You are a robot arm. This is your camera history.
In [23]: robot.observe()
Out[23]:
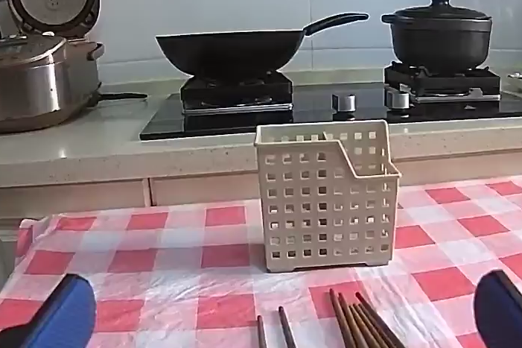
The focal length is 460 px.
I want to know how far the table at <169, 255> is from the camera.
about 53.6 cm
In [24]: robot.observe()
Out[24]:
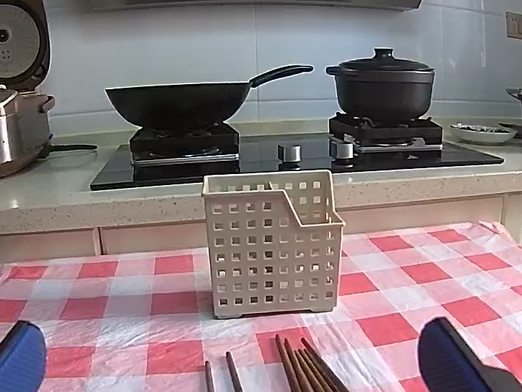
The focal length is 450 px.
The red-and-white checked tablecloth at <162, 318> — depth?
about 50.2 cm
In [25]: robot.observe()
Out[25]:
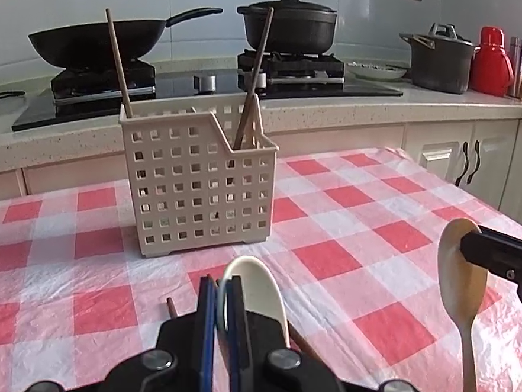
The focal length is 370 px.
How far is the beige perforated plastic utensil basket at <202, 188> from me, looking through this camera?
about 35.2 cm
